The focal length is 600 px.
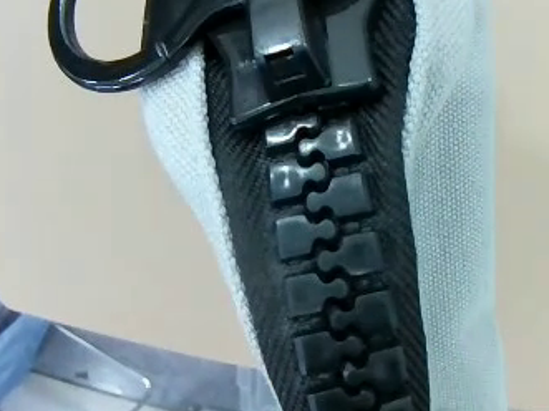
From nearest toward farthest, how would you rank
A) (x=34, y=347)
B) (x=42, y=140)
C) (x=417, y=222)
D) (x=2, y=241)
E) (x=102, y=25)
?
(x=417, y=222)
(x=102, y=25)
(x=42, y=140)
(x=2, y=241)
(x=34, y=347)

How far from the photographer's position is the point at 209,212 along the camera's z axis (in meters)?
0.09

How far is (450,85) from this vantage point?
9.9 centimetres

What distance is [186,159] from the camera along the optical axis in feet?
0.31

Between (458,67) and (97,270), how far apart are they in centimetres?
41.3

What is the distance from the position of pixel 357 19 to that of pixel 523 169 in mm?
320

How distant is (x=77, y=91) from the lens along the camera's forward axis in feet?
1.38

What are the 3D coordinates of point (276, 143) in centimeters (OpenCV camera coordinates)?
(0.0, -0.9, 8.2)

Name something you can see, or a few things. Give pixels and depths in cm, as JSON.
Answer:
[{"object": "grey bag", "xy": [453, 140], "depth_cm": 10.6}]

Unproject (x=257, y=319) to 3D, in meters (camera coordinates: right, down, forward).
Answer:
(-0.002, 0.016, 0.086)

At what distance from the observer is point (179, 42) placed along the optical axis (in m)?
0.09

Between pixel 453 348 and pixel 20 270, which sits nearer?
pixel 453 348

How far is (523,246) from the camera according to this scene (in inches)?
15.09

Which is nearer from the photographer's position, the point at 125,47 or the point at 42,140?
the point at 125,47

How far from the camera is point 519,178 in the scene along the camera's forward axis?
0.37 meters

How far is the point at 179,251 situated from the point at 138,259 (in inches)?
1.44

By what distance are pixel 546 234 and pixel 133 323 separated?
1.060 ft

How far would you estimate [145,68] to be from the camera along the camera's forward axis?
9.4cm
